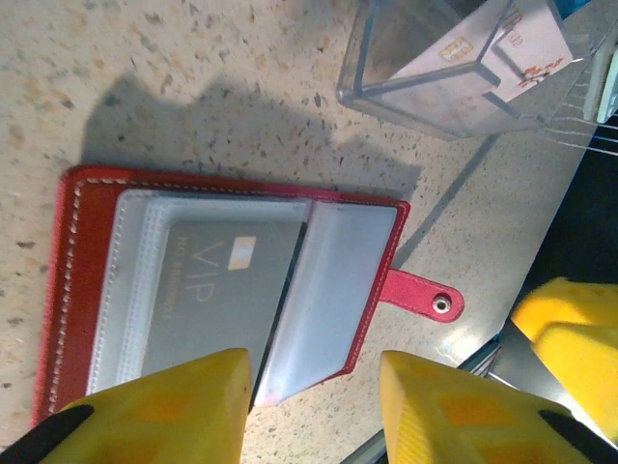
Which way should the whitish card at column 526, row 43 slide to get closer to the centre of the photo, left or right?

left

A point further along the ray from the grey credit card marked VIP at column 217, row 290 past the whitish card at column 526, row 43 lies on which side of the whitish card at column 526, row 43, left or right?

right

